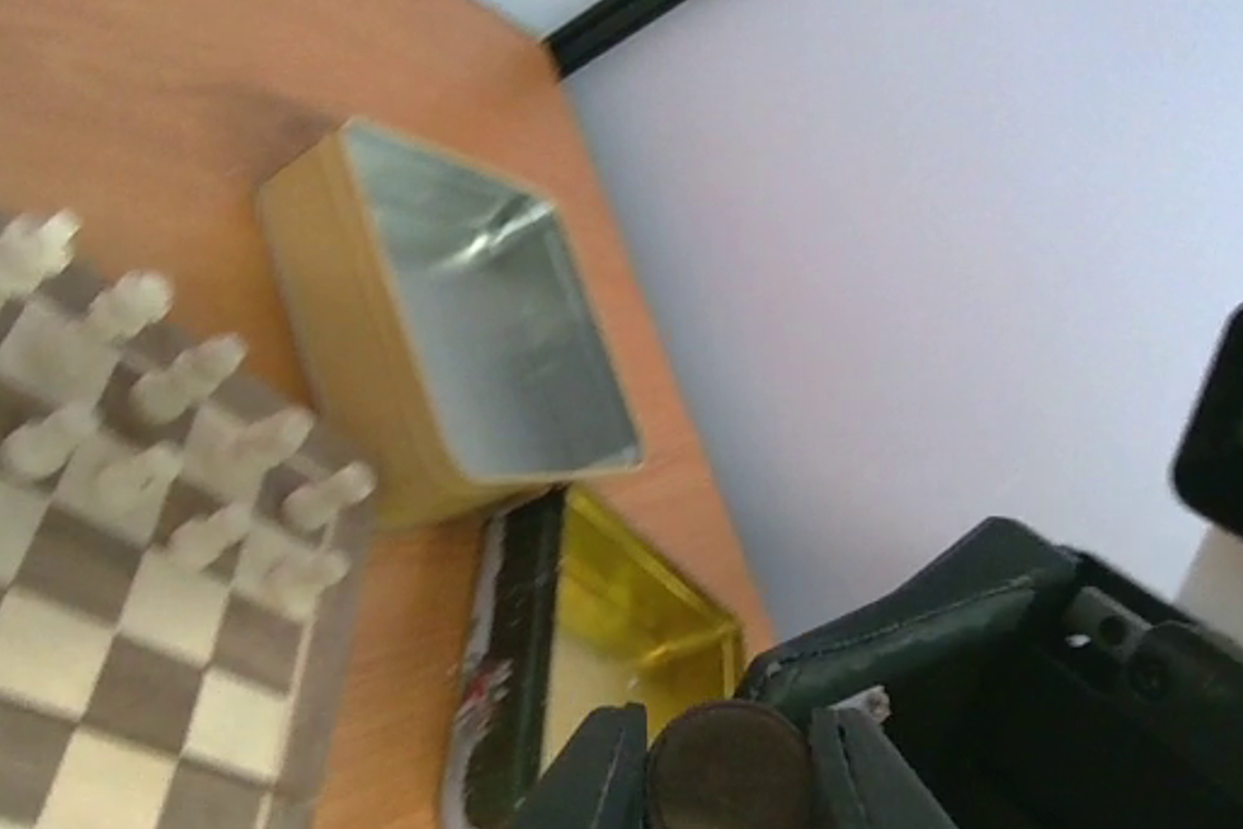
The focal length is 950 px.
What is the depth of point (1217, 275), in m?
0.70
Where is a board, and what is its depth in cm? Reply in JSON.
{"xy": [146, 704], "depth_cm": 27.6}
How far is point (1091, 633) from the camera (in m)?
0.18
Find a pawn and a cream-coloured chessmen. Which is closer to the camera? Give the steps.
Pawn: pixel (42, 444), depth ≈ 26.9 cm
Cream-coloured chessmen: pixel (313, 505), depth ≈ 34.9 cm
Compare the depths: 26.9 < 34.9
Closer to the camera: pawn
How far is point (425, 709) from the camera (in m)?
0.40
